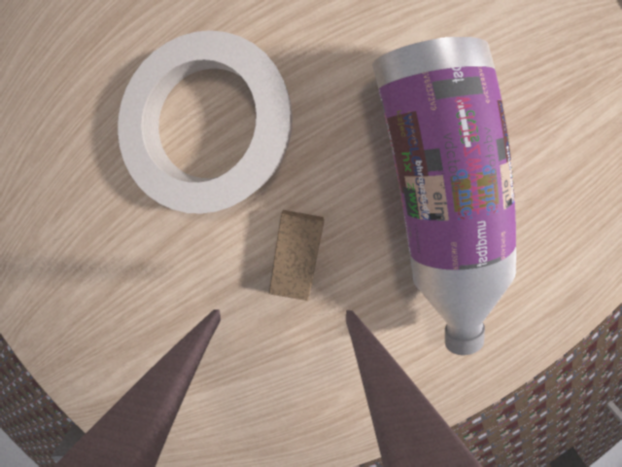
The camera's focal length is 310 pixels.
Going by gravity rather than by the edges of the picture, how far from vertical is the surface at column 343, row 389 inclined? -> 90°
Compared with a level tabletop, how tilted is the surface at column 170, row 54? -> 0°
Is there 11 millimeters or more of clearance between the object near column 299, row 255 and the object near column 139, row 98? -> yes
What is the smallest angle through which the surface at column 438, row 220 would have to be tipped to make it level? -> 45°
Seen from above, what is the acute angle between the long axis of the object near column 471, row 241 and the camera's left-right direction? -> 76°
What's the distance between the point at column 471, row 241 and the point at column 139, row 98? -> 210 millimeters
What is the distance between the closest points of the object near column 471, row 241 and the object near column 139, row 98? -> 51 millimeters
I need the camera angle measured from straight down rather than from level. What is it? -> 16°
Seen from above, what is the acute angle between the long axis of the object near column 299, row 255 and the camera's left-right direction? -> 80°
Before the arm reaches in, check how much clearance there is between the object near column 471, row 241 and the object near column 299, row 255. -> 50 millimeters
